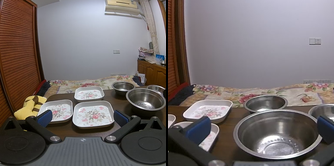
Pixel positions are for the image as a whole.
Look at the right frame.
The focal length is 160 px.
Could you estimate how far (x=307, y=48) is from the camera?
2.14 metres

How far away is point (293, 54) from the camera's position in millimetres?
2201

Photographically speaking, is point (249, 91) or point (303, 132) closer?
point (303, 132)

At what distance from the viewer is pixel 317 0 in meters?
1.93

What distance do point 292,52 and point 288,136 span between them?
199.0 centimetres

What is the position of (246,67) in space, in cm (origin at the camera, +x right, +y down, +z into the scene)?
(-6.5, -22.7, 236.8)

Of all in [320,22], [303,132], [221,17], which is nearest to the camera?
[303,132]

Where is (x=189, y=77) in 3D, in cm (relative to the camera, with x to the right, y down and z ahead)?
(-103.6, -8.7, 257.7)

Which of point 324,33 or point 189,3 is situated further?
point 189,3

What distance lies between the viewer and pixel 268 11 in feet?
6.91

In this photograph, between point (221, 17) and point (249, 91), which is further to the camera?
point (221, 17)

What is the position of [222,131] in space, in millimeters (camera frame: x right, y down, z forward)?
(-79, 130, 416)

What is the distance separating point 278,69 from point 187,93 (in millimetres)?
1349

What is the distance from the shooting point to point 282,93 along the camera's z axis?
4.719 feet

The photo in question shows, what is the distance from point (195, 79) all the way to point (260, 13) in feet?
4.78

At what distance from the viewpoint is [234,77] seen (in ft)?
8.00

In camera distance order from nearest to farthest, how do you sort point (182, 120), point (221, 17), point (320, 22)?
point (182, 120)
point (320, 22)
point (221, 17)

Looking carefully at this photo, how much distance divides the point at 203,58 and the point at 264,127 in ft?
7.48

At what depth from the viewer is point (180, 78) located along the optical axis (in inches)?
58.09

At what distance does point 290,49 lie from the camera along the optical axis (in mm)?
2191

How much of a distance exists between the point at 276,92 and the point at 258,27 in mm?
1143

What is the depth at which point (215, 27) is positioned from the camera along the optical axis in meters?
2.29
